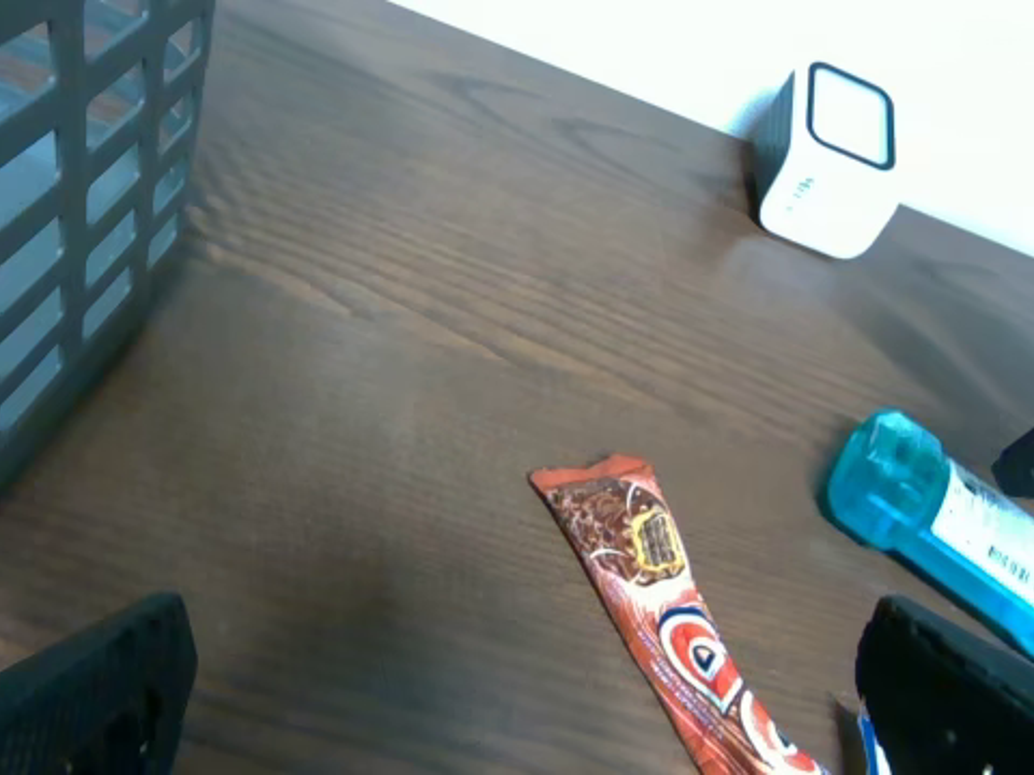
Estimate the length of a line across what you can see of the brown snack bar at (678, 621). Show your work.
True size ≈ 3.2 cm
Opposite edges: (629, 650), (705, 606)
Size in the image = √((705 − 629)² + (650 − 606)²) = 88 px
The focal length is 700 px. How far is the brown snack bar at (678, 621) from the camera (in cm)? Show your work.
Depth = focal length × true size / size in the image = 700 × 3.2 / 88 = 25.5 cm
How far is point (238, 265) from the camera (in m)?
0.304
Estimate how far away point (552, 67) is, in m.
0.554
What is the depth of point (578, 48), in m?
0.554
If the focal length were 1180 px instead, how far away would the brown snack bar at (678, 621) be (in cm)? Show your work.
Depth = focal length × true size / size in the image = 1180 × 3.2 / 88 = 42.9 cm
